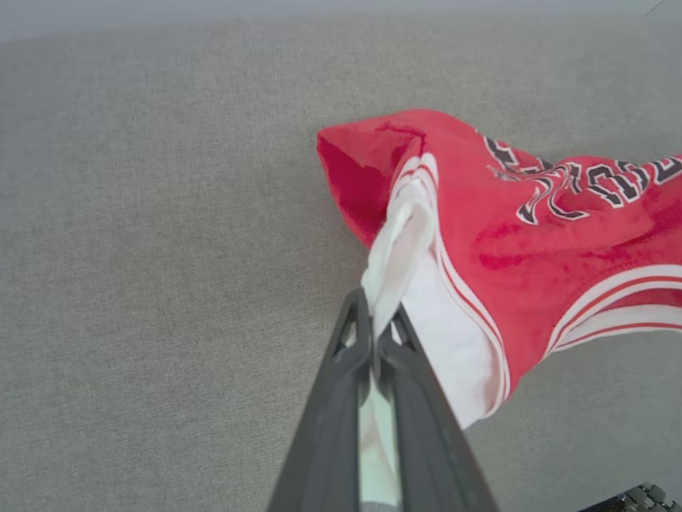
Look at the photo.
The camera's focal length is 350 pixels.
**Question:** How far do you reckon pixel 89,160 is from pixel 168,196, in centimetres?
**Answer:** 7.2 cm.

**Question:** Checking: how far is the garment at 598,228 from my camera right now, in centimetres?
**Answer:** 19.3 cm.

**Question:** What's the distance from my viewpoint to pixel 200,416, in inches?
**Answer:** 10.4 in.

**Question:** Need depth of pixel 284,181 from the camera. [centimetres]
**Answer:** 28.5 cm.

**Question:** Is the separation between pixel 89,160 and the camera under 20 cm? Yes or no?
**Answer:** No.

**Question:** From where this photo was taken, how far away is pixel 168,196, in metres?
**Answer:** 0.283 m.

